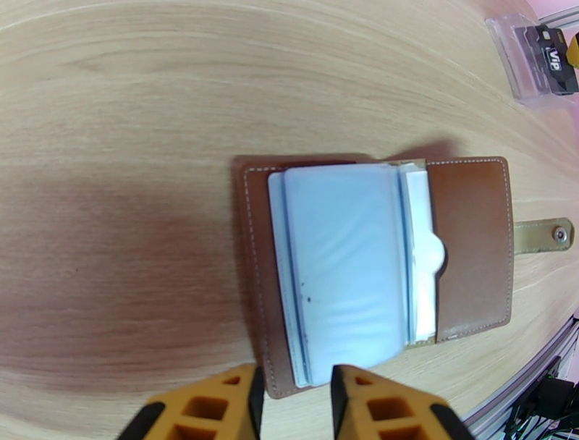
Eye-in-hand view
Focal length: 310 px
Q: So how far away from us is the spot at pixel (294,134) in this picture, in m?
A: approximately 0.13 metres
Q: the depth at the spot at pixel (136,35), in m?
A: approximately 0.10 metres
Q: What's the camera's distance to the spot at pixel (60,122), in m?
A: approximately 0.09 metres
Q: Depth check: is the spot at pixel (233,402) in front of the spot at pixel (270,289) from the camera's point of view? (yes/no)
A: yes
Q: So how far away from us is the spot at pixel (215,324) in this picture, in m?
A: approximately 0.12 metres
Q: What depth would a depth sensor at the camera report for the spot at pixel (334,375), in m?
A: approximately 0.09 metres
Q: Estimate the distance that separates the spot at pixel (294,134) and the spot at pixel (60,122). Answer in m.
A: approximately 0.11 metres
